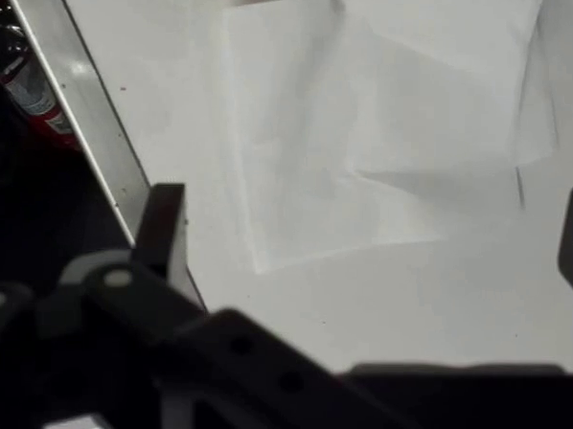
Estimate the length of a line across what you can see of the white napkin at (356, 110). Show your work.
Physical size ≈ 13.1 cm
Edges: (233, 133), (544, 77)
Size in the image = sqrt((544 - 233)^2 + (133 - 77)^2) = 316 px
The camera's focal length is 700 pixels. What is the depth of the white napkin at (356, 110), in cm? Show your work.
Distance = focal length * physical size / size in the image = 700 * 13.1 / 316 = 29.0 cm
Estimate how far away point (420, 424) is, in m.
0.083
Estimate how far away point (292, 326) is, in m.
0.330
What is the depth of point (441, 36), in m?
0.275
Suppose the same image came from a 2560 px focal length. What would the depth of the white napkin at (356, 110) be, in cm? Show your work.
Distance = focal length * physical size / size in the image = 2560 * 13.1 / 316 = 106.1 cm
